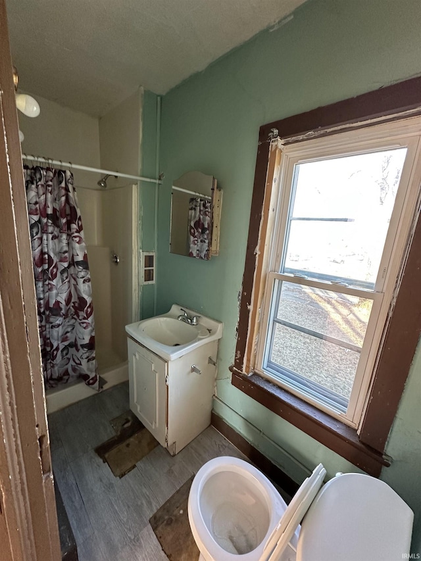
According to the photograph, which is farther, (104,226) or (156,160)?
(104,226)

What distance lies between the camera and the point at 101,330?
2369 millimetres

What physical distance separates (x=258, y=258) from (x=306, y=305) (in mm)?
350

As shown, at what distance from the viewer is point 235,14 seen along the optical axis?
3.31ft

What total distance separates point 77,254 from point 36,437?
4.76 feet

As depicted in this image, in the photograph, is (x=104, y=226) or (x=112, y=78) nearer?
(x=112, y=78)

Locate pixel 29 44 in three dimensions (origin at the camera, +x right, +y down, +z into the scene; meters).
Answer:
(-0.99, -1.30, 1.24)

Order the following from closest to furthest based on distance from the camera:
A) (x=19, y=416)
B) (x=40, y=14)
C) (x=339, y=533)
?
(x=19, y=416) < (x=339, y=533) < (x=40, y=14)

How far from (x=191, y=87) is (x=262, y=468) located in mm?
2406

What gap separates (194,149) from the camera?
148 centimetres

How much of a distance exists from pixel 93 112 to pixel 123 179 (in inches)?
28.2

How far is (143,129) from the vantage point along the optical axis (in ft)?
5.41

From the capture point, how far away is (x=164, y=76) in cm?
145

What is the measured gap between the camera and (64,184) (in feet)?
5.06

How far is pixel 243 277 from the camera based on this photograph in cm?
131

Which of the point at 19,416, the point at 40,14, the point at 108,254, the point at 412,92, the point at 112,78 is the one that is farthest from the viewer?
the point at 108,254

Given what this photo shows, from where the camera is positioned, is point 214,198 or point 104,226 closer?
point 214,198

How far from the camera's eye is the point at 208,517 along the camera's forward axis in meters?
0.99

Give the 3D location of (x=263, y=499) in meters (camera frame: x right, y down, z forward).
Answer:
(0.24, 0.98, 1.00)

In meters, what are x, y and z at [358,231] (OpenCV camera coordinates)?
(0.64, -0.21, 0.98)

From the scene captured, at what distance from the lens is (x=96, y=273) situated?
2252 millimetres

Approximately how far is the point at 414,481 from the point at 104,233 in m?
2.59

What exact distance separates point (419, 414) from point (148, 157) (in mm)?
2104
